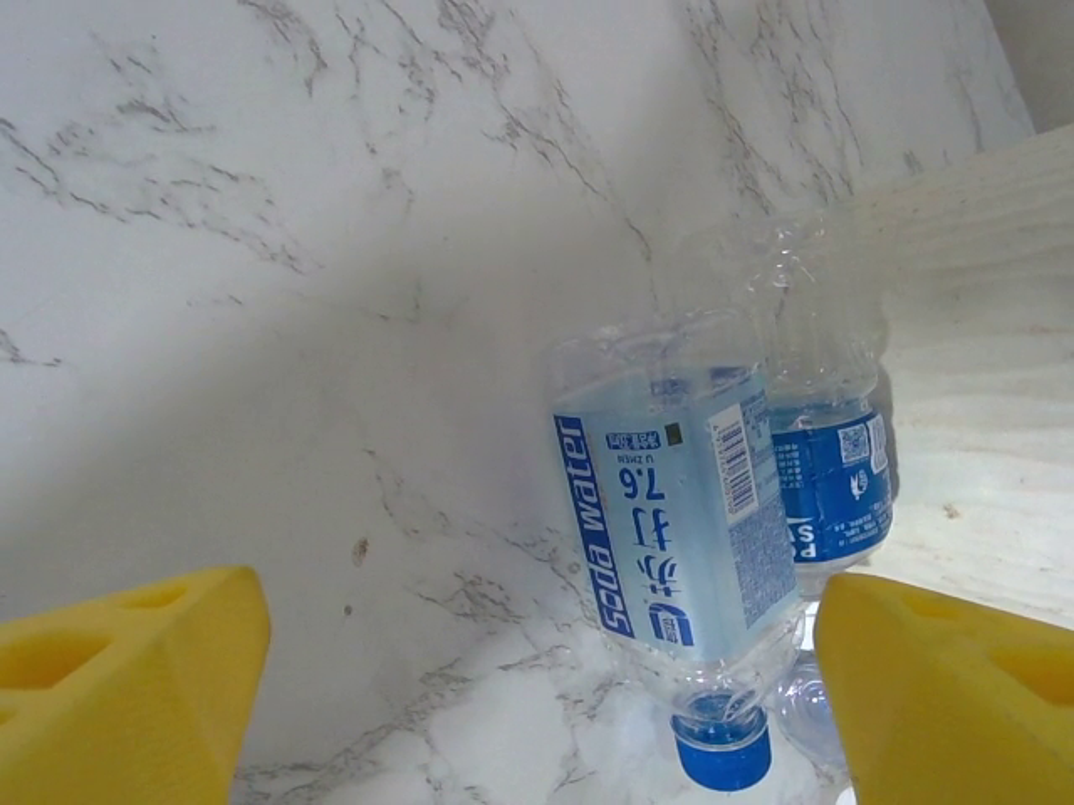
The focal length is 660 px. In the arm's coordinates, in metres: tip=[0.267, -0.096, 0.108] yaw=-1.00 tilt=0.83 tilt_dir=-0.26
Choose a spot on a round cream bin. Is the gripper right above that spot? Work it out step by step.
Round cream bin: pixel (982, 302)
Spot straight below the gripper: (308, 513)
Error right in the image ≈ 0.201 m
Error up in the image ≈ 0.066 m
Image right, in the arm's axes = (cos(yaw), sin(yaw)) = (cos(-1.00), sin(-1.00)) = (0.540, -0.841)
Image up, in the arm's axes = (-sin(yaw), cos(yaw)) = (0.841, 0.540)
Move = error right × image right + error up × image up = 0.201 × (0.540, -0.841) + 0.066 × (0.841, 0.540) = (0.164, -0.133) m
Target = tip + move = (0.267, -0.096) + (0.164, -0.133) = (0.431, -0.229) m
Distance to move = √(0.164² + (-0.133)²) = 0.211 m
Lined up (within 0.02 m)? 0.211 ≥ 0.02, so no
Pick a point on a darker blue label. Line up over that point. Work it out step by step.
Darker blue label: pixel (831, 462)
Spot straight below the gripper: (308, 513)
Error right in the image ≈ 0.152 m
Error up in the image ≈ 0.011 m
Image right, in the arm's axes = (cos(yaw), sin(yaw)) = (cos(-1.00), sin(-1.00)) = (0.540, -0.841)
Image up, in the arm's axes = (-sin(yaw), cos(yaw)) = (0.841, 0.540)
Move = error right × image right + error up × image up = 0.152 × (0.540, -0.841) + 0.011 × (0.841, 0.540) = (0.091, -0.122) m
Target = tip + move = (0.267, -0.096) + (0.091, -0.122) = (0.358, -0.218) m
Distance to move = √(0.091² + (-0.122)²) = 0.152 m
Lined up to begin with (within 0.02 m)? 0.152 ≥ 0.02, so no
